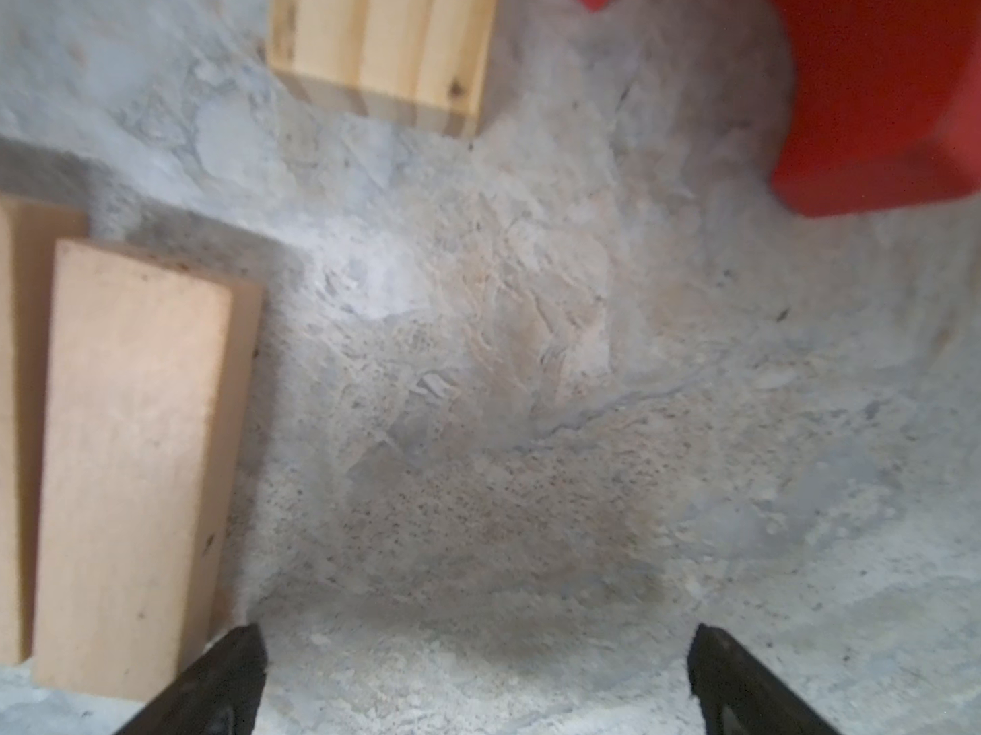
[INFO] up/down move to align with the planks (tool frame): Up: 5 cm.
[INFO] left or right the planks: Left.
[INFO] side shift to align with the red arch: Right: 6 cm.
